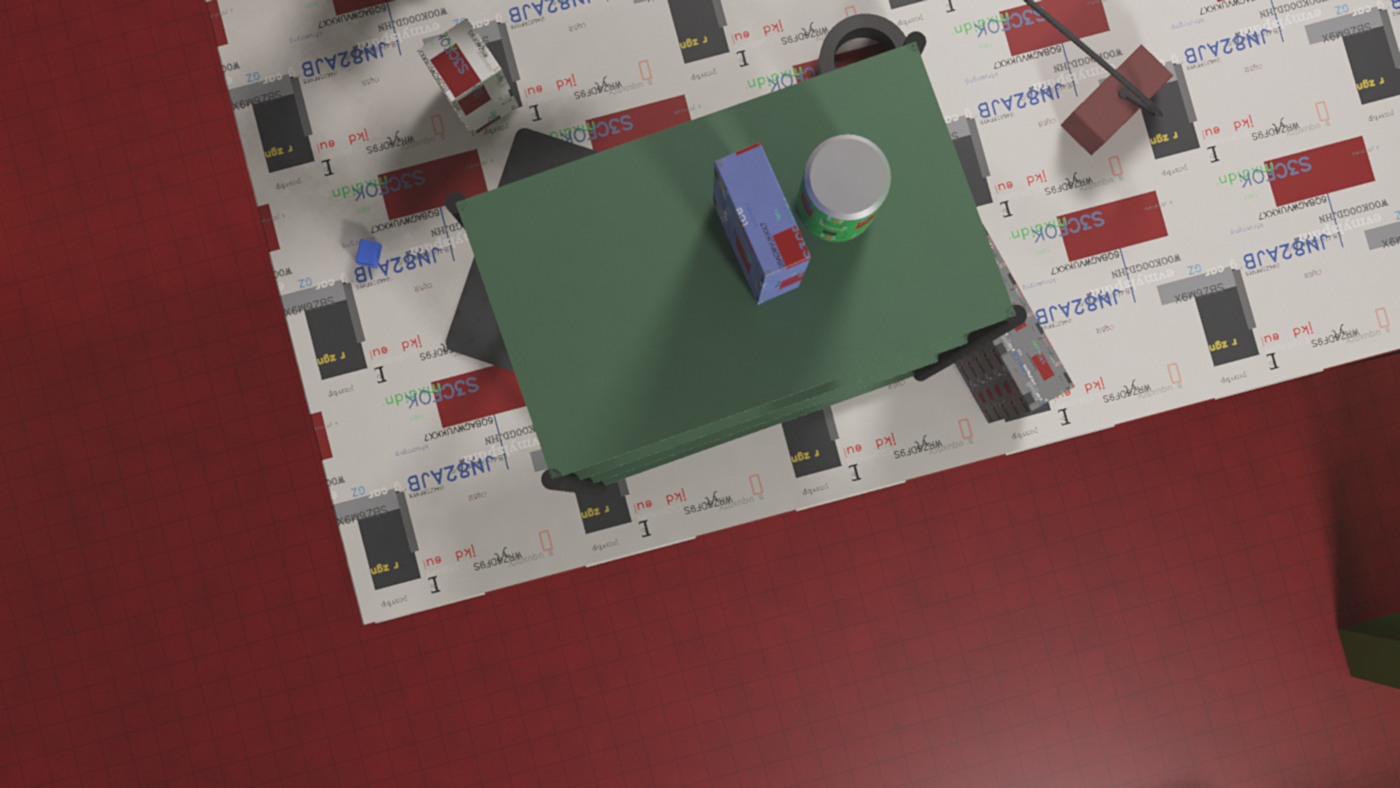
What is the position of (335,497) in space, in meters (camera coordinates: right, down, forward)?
(-0.432, 0.123, 2.156)

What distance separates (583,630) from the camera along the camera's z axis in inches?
115.18

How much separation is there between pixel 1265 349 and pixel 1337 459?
0.869m

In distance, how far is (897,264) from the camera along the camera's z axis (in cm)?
150.3

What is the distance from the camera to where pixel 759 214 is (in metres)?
1.324

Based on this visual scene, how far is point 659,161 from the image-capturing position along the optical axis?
150.9cm

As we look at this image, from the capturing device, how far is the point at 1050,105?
2184mm

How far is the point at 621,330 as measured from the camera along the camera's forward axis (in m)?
1.500

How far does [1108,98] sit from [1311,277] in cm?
33.4

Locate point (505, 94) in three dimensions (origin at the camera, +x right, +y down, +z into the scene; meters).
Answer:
(-0.225, -0.346, 2.101)

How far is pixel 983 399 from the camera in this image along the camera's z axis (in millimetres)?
2106

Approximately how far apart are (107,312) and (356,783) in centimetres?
86.4

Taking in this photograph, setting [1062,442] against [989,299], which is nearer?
[989,299]

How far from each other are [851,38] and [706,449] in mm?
523

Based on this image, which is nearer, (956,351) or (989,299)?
(989,299)

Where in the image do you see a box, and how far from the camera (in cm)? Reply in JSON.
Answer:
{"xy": [469, 76], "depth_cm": 199.8}

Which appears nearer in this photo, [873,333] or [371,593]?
[873,333]

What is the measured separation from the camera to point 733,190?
132.6 cm
